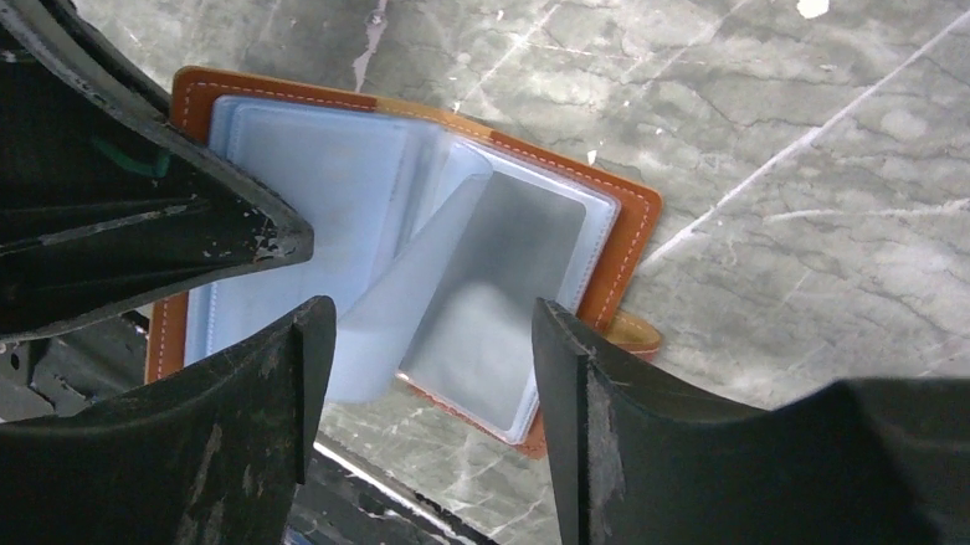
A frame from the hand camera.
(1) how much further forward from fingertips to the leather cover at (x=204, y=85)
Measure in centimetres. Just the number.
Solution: 3.7
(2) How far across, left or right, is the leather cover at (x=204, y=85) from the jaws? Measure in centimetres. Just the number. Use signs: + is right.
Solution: -5.8
